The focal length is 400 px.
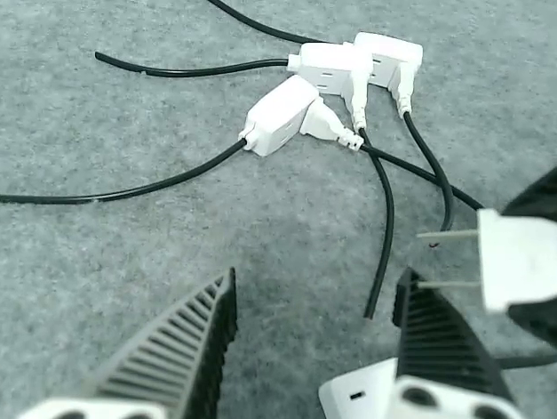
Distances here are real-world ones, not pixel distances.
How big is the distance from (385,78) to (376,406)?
22.4 centimetres

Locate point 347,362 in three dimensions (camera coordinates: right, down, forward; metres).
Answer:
(0.032, 0.070, 0.183)

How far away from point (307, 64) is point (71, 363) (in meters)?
0.214

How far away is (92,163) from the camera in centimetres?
21.9

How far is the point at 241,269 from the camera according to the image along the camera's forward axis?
0.198 meters

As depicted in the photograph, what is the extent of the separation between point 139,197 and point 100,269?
42 millimetres

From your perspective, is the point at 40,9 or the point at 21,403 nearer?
the point at 21,403

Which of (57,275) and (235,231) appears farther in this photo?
(235,231)

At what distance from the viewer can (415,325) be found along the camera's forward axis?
3.53 inches

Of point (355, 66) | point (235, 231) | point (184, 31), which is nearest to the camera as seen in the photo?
point (235, 231)

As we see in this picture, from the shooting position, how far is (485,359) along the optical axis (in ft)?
0.260

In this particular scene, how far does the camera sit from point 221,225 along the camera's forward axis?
8.24 inches

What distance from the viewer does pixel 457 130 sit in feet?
0.951

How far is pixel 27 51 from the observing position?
0.259 metres

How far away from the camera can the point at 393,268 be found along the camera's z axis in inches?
8.46

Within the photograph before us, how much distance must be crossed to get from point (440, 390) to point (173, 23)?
1.010ft

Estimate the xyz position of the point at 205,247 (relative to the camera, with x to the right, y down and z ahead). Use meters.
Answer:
(-0.037, 0.019, 0.201)

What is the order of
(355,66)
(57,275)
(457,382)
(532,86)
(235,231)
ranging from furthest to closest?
(532,86) → (355,66) → (235,231) → (57,275) → (457,382)

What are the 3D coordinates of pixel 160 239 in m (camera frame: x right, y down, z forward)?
(-0.059, 0.015, 0.199)

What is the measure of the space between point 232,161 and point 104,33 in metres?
0.143

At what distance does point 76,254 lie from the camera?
188mm

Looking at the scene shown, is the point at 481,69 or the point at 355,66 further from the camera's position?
the point at 481,69

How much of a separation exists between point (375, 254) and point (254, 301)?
72mm
